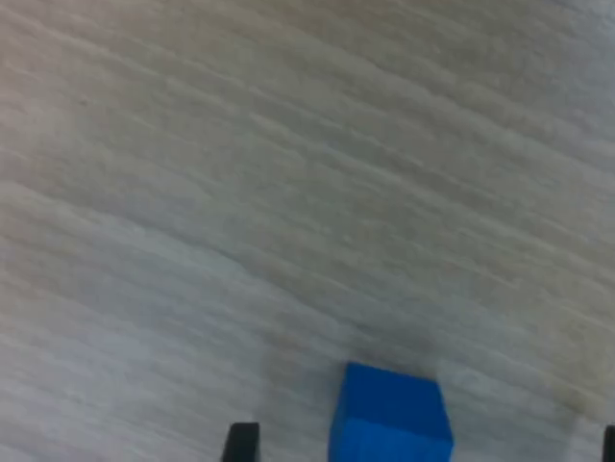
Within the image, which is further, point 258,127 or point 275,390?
point 275,390

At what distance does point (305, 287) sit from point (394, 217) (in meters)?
0.03

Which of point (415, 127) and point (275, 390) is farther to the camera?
point (275, 390)

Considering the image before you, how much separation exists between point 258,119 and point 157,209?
0.04 meters

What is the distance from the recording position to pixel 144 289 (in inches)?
6.24

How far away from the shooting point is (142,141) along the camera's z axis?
0.480 feet

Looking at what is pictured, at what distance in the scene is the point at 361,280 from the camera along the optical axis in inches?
5.98

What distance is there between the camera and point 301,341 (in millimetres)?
159

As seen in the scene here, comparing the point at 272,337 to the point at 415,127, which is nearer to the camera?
the point at 415,127

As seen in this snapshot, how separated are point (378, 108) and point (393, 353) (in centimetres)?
6.5

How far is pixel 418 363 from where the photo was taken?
6.21 inches

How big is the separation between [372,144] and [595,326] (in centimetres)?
7.3

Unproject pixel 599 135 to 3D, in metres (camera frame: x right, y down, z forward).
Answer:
(0.067, -0.022, 0.136)

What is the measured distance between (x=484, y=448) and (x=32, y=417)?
0.427ft

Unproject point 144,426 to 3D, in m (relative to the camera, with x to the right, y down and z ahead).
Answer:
(-0.047, 0.056, 0.172)

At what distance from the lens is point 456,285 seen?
0.492 feet

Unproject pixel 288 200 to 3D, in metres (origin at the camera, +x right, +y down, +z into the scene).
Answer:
(-0.004, -0.008, 0.147)

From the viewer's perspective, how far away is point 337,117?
14.0 centimetres

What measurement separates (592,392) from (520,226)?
0.05 metres

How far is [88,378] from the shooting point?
168 mm

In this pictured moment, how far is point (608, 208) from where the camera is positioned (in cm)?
14.1
